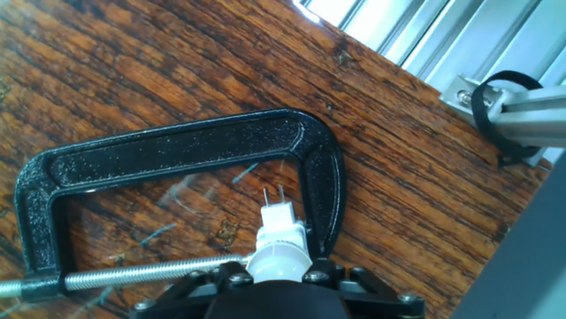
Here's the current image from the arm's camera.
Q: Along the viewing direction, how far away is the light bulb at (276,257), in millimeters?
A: 233
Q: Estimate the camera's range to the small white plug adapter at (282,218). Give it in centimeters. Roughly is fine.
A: 35
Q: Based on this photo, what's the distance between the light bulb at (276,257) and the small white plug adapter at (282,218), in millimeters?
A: 113
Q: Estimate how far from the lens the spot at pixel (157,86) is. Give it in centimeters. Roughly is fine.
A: 36
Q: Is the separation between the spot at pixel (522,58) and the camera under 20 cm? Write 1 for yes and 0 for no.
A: 0
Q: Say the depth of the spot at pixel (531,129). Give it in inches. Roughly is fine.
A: 11
